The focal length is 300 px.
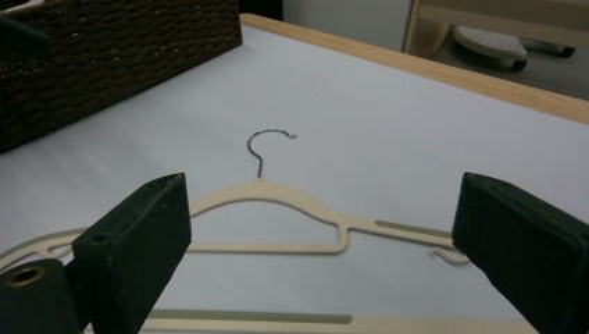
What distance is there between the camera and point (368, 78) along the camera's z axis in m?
0.407

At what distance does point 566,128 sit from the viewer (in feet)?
1.019

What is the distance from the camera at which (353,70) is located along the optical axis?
1.398 ft

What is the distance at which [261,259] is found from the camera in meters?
0.224

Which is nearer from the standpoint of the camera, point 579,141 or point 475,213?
point 475,213

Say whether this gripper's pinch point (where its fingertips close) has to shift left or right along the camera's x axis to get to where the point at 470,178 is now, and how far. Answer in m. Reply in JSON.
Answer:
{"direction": "right", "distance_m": 0.042}

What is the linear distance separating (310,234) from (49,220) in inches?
8.93

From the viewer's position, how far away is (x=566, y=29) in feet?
3.432

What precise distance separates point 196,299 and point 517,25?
1432 mm

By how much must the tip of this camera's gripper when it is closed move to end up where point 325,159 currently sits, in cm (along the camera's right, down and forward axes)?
(2.2, -1.4, 18.5)

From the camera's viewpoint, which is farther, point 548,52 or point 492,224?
point 548,52

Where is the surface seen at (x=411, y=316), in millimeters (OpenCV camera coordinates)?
(75, 95, 190)

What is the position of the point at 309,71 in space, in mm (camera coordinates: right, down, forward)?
(21, -135, 428)

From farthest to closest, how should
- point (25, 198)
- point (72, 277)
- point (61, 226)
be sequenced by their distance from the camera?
point (25, 198) → point (61, 226) → point (72, 277)

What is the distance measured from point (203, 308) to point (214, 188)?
108 mm

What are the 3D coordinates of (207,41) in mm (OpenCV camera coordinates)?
(-129, -188, 452)

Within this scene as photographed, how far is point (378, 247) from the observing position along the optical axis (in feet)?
0.743

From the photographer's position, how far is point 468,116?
0.335m

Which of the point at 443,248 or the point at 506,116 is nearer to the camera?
the point at 443,248

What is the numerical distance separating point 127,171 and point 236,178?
11.4 centimetres

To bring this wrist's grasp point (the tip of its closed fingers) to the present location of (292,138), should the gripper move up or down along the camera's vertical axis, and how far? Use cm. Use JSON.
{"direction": "up", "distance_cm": 3.7}

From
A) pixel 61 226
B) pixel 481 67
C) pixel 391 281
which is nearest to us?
pixel 391 281

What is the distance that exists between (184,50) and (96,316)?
433 millimetres

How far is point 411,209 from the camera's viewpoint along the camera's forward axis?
24.9 cm

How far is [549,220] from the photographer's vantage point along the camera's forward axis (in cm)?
6.6

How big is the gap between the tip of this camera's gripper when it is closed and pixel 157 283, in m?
0.061

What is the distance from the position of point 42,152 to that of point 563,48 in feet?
7.617
